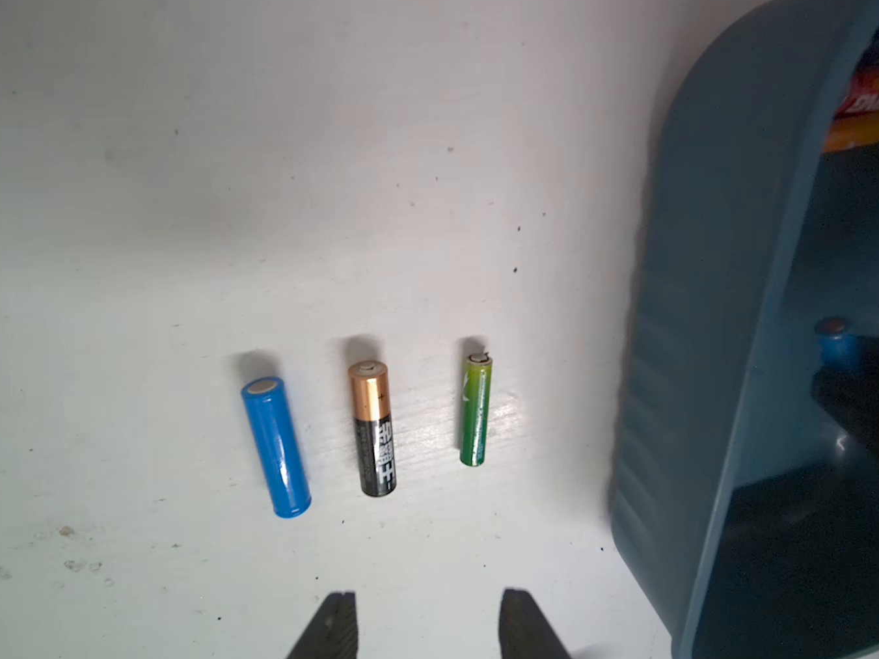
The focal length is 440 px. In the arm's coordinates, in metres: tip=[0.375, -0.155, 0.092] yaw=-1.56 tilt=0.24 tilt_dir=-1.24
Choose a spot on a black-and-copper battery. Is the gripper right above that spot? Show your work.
Black-and-copper battery: pixel (375, 429)
Where the gripper would land: (390, 440)
Gap right in the image ≈ -0.006 m
Gap up in the image ≈ 0.005 m
Image right, in the arm's axes = (cos(yaw), sin(yaw)) = (cos(-1.56), sin(-1.56)) = (0.011, -1.000)
Image up, in the arm's axes = (-sin(yaw), cos(yaw)) = (1.000, 0.011)
Move = gap right * image right + gap up * image up = -0.006 * (0.011, -1.000) + 0.005 * (1.000, 0.011) = (0.005, 0.006) m
Target = tip + move = (0.375, -0.155) + (0.005, 0.006) = (0.380, -0.149) m
Distance to move = sqrt(0.005^2 + 0.006^2) = 0.008 m
Lined up (within 0.02 m)? 0.008 < 0.02, so yes
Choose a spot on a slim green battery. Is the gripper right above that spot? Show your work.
Slim green battery: pixel (473, 413)
Where the gripper would land: (390, 440)
Gap right in the image ≈ 0.032 m
Gap up in the image ≈ 0.004 m
Image right, in the arm's axes = (cos(yaw), sin(yaw)) = (cos(-1.56), sin(-1.56)) = (0.011, -1.000)
Image up, in the arm's axes = (-sin(yaw), cos(yaw)) = (1.000, 0.011)
Move = gap right * image right + gap up * image up = 0.032 * (0.011, -1.000) + 0.004 * (1.000, 0.011) = (0.004, -0.032) m
Target = tip + move = (0.375, -0.155) + (0.004, -0.032) = (0.379, -0.187) m
Distance to move = sqrt(0.004^2 + (-0.032)^2) = 0.032 m
Lined up (within 0.02 m)? 0.032 >= 0.02, so no
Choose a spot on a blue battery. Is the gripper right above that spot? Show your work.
Blue battery: pixel (275, 445)
Where the gripper would land: (390, 440)
Gap right in the image ≈ -0.039 m
Gap up in the image ≈ 0.003 m
Image right, in the arm's axes = (cos(yaw), sin(yaw)) = (cos(-1.56), sin(-1.56)) = (0.011, -1.000)
Image up, in the arm's axes = (-sin(yaw), cos(yaw)) = (1.000, 0.011)
Move = gap right * image right + gap up * image up = -0.039 * (0.011, -1.000) + 0.003 * (1.000, 0.011) = (0.003, 0.039) m
Target = tip + move = (0.375, -0.155) + (0.003, 0.039) = (0.378, -0.116) m
Distance to move = sqrt(0.003^2 + 0.039^2) = 0.039 m
Lined up (within 0.02 m)? 0.039 >= 0.02, so no
